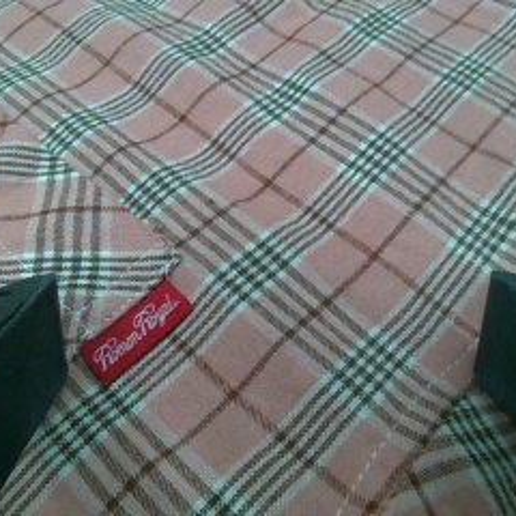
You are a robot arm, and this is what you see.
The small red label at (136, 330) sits 10 centimeters from the camera.
